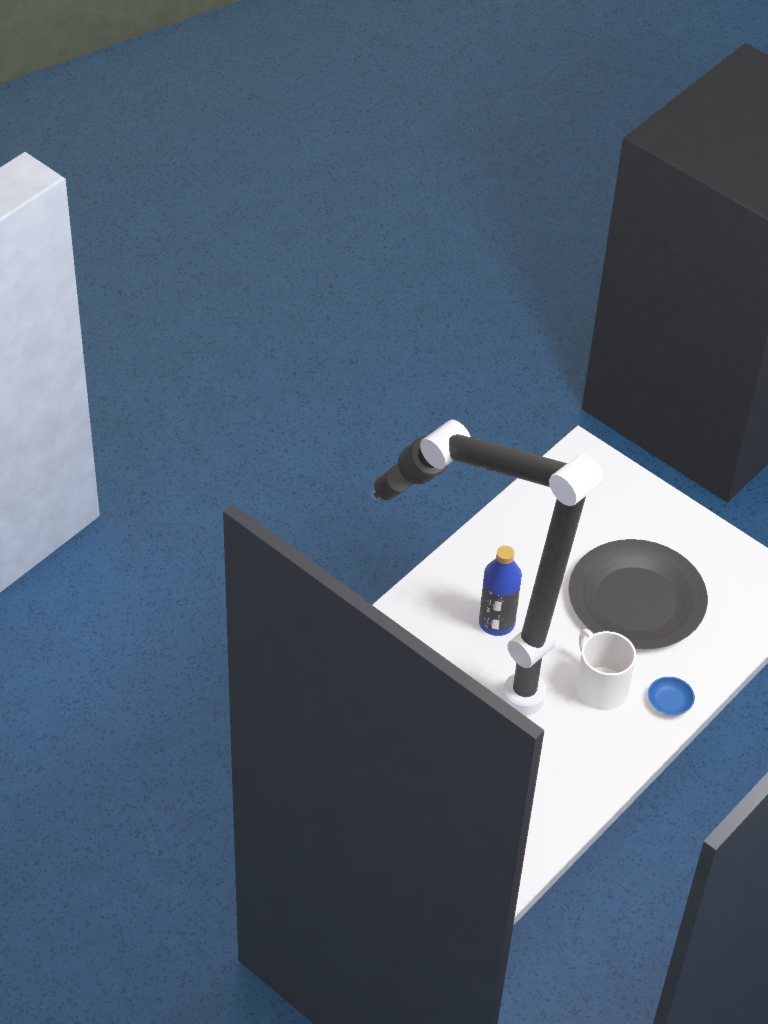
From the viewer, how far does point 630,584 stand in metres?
3.852

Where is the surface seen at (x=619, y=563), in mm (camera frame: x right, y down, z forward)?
(418, 91, 3877)

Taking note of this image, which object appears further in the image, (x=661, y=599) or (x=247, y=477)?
(x=247, y=477)

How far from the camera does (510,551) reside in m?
3.649

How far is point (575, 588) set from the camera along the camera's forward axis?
3.825 metres

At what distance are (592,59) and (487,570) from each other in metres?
2.812

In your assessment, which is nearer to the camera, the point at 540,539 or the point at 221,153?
the point at 540,539

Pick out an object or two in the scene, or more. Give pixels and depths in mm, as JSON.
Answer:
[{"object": "plate", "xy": [638, 592], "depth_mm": 3841}, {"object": "bottle", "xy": [500, 593], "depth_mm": 3682}]

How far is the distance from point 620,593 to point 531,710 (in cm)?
31.2

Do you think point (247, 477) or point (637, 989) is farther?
point (247, 477)

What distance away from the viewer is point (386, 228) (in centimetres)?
563.4

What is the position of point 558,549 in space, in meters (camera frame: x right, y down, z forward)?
(0.265, 0.057, 3.322)

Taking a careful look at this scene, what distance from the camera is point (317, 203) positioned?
5.686 m

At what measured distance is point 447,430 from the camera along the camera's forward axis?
3.358 meters

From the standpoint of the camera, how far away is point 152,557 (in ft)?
16.113

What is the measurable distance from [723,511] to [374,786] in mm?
1880

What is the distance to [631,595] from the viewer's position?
151.03 inches

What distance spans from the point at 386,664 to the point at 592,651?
0.641m
